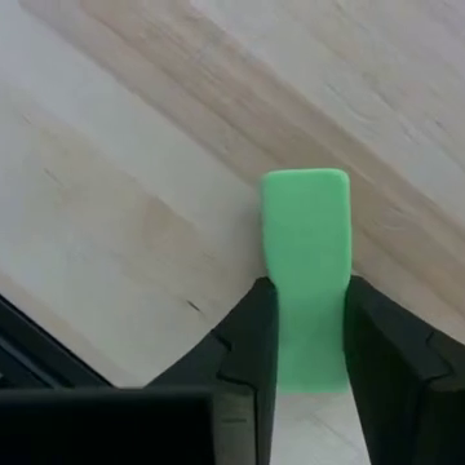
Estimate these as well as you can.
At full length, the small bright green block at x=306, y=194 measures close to 5 centimeters.
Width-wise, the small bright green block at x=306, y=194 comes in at 2 centimeters.
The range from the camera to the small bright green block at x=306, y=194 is 10 centimeters.
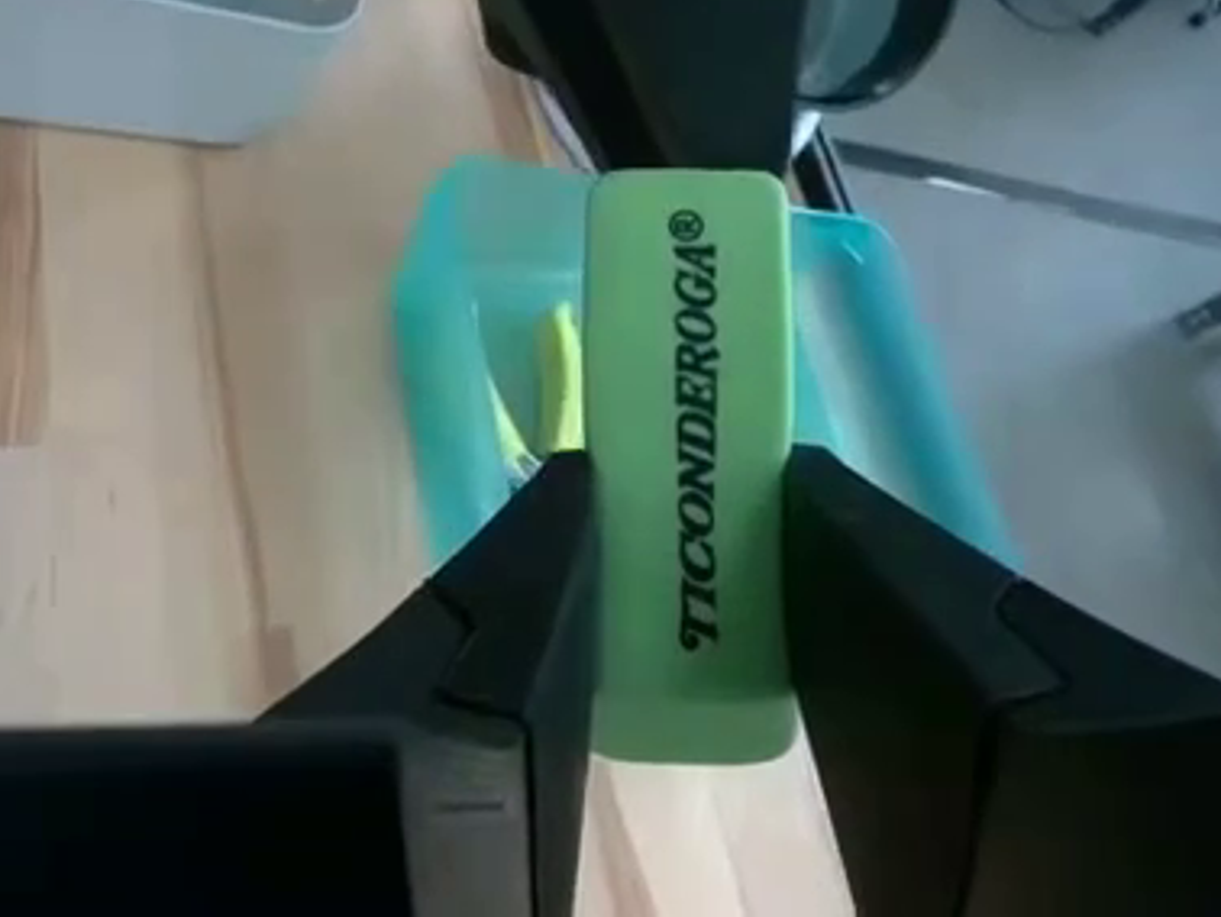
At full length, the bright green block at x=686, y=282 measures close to 6 centimeters.
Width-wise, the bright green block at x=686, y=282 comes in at 2 centimeters.
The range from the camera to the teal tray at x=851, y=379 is 54 centimeters.
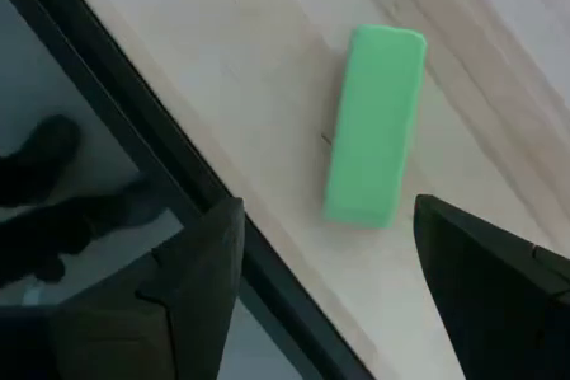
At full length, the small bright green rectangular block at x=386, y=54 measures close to 6 centimeters.
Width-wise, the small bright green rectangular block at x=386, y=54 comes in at 2 centimeters.
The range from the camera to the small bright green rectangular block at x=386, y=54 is 12 centimeters.
